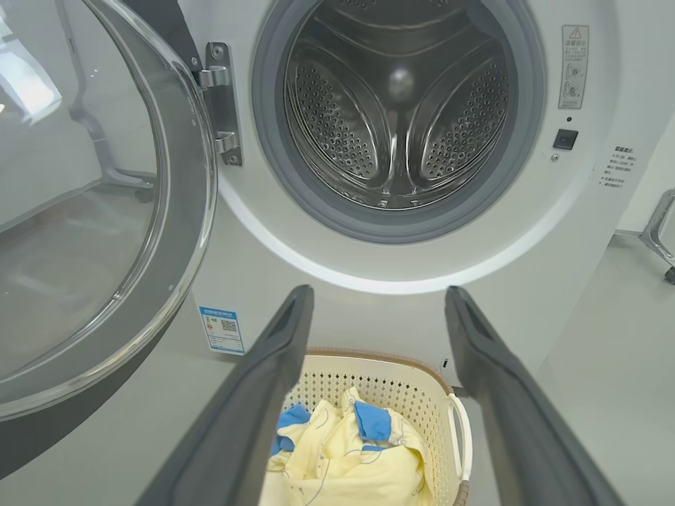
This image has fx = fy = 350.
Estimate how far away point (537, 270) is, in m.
0.46
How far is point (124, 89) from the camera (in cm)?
25.7
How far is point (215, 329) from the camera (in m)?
0.59
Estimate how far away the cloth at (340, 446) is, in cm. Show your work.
Actual span ≈ 18.1 cm
Edges: (294, 446), (427, 446)
Apparent span = 427 - 294 = 133 px
Distance = focal length · actual span / apparent span = 350 · 18.1 / 133 = 47.6 cm
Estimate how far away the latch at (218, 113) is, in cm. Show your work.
Actual span ≈ 13.4 cm
Edges: (210, 43), (224, 162)
Apparent span = √((224 - 210)² + (162 - 43)²) = 120 px
Distance = focal length · actual span / apparent span = 350 · 13.4 / 120 = 39.1 cm
